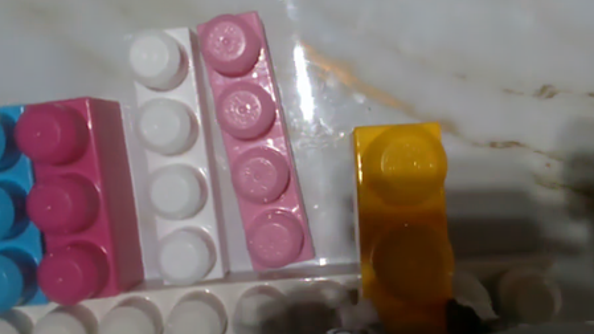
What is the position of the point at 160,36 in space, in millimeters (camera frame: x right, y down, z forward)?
(-63, -60, 281)

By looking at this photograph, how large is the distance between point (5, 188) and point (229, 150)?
0.101m

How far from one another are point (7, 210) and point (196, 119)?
0.093 meters

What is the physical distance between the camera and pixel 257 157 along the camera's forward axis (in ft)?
0.933

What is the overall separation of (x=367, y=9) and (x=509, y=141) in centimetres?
10.0

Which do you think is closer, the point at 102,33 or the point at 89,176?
the point at 89,176

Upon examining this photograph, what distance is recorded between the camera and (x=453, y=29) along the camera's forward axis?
1.011ft

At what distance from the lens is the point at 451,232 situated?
0.312 m

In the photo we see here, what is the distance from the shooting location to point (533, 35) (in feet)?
1.005

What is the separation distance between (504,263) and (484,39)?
0.375 feet

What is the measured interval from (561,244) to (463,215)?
0.053 m

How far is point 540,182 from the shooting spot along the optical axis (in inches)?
12.18

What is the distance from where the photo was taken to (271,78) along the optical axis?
29.4 cm

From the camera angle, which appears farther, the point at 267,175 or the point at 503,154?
the point at 503,154

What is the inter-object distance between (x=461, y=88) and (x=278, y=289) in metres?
0.139

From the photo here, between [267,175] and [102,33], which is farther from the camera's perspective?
[102,33]

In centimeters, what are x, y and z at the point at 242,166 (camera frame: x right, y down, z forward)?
(-2.6, 0.0, 28.5)

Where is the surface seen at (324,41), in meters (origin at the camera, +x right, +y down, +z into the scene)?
(0.014, -0.065, 0.311)

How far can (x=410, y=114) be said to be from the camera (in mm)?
310

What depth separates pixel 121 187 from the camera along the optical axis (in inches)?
11.89

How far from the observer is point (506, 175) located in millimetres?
310
